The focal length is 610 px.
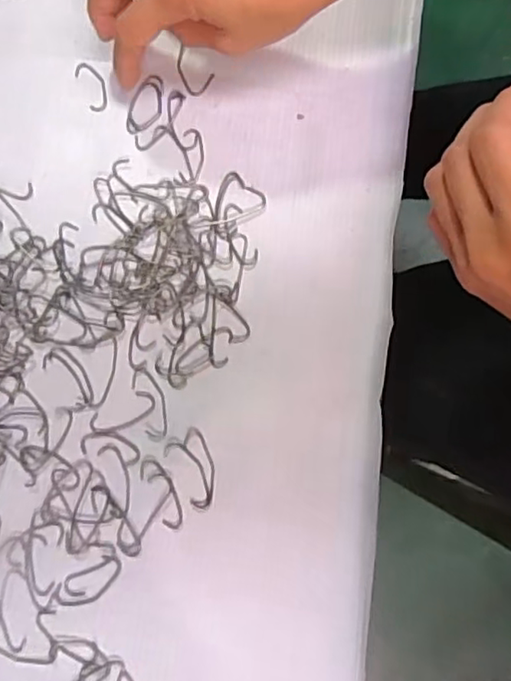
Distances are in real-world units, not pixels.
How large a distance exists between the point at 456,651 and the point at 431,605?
0.265ft

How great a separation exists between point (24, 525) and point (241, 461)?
118 millimetres

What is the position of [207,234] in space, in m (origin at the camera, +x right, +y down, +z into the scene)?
(-0.028, -0.061, 0.337)

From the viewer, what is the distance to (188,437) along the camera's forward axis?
334 mm

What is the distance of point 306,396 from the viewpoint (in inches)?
13.16

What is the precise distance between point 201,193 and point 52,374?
131 millimetres

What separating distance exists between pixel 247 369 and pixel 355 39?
203 mm

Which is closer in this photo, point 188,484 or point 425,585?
point 188,484

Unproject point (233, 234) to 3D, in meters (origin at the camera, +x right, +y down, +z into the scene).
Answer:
(-0.013, -0.061, 0.338)

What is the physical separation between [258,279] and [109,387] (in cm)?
10.1

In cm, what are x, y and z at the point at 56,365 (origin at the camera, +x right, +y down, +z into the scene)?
(-11.0, 1.2, 33.8)

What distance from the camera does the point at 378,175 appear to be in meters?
0.333

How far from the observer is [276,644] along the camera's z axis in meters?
0.337

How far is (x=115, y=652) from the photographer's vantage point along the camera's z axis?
33.6 centimetres

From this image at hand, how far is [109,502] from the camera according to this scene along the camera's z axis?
1.100 ft

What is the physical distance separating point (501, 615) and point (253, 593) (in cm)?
88.9

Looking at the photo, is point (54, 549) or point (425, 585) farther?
point (425, 585)

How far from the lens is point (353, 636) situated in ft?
1.094

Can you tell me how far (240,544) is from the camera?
0.335 meters

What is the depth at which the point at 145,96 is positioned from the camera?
33.8 cm
